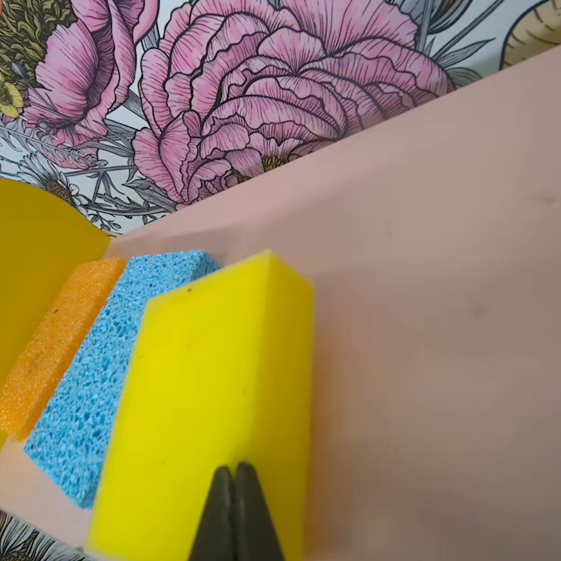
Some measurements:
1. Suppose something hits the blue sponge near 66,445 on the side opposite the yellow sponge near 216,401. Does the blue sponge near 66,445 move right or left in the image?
Right
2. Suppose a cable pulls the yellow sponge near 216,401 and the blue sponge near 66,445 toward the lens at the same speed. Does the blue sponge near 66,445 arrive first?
No
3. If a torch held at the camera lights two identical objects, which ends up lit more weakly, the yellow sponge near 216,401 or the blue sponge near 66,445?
The blue sponge
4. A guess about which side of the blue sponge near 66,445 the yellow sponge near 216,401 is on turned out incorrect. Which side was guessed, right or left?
Left
